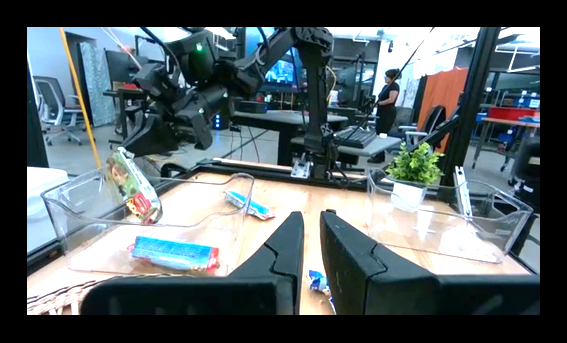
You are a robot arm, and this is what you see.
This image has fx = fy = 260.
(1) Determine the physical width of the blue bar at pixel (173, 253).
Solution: About 1.5 inches
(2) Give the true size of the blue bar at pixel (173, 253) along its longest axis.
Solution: About 4.6 inches
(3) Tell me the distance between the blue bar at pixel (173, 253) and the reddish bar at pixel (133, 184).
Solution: About 4.3 inches
